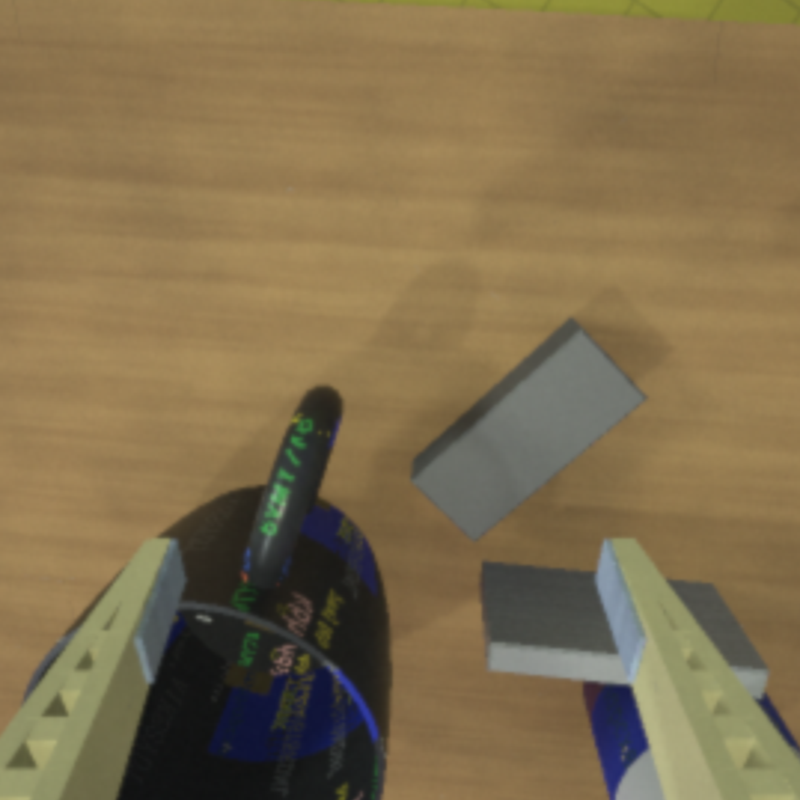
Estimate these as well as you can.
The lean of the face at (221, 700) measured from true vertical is 10°.
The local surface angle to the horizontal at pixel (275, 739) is 83°.
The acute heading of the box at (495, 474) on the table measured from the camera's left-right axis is 45°.
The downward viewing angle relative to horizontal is 73°.
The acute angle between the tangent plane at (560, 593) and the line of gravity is 0°.
